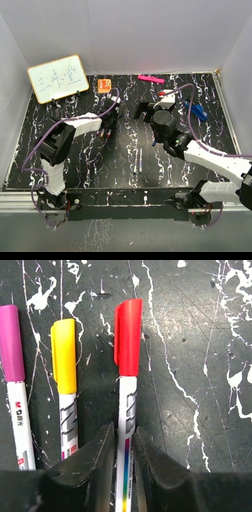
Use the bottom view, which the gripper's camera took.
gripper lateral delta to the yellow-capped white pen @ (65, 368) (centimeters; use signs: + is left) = 3
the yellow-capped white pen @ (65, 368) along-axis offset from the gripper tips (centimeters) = 2
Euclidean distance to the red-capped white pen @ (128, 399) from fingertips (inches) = 1
